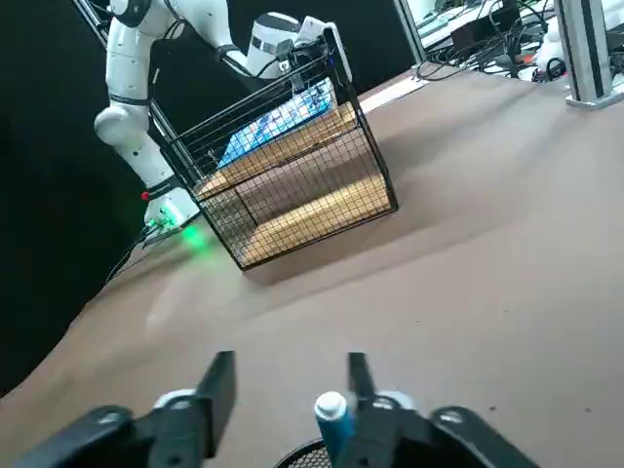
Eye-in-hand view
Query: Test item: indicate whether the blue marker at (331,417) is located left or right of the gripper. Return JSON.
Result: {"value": "right"}
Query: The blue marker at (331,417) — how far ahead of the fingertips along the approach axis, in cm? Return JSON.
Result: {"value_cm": 0.6}
